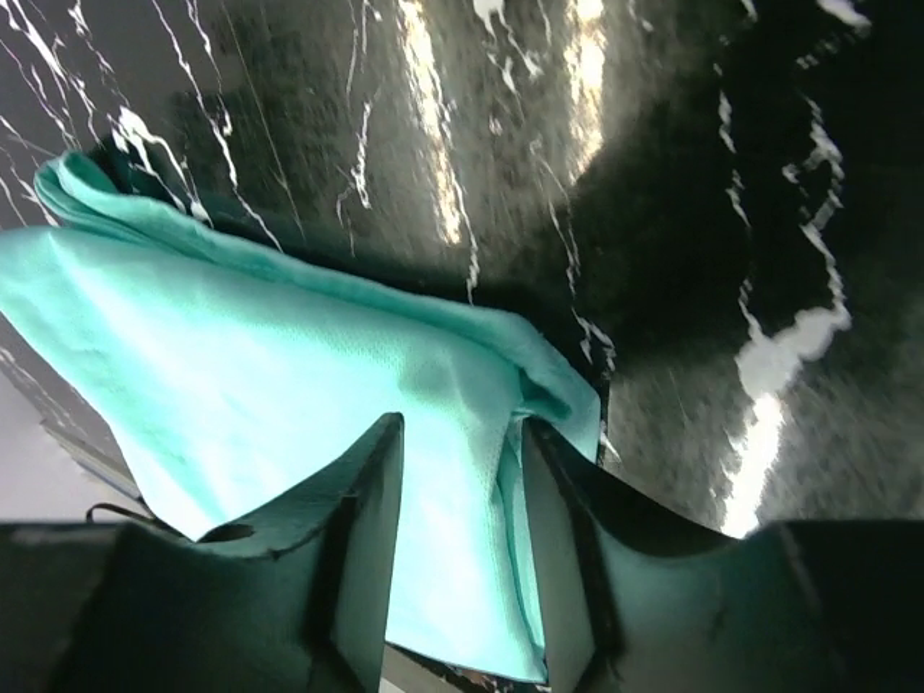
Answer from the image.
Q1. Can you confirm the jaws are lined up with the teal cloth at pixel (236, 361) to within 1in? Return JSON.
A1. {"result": false}

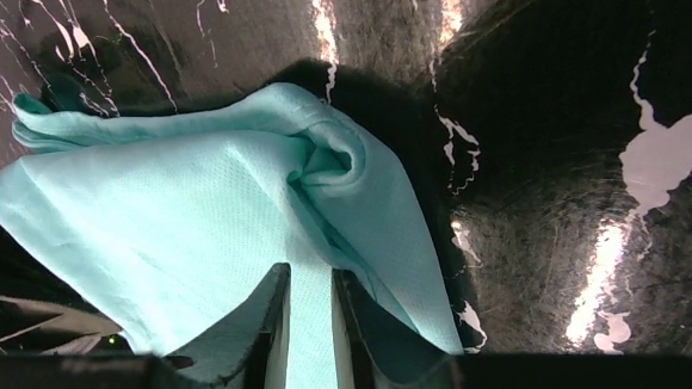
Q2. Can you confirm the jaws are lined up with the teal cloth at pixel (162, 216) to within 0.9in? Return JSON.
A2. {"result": false}

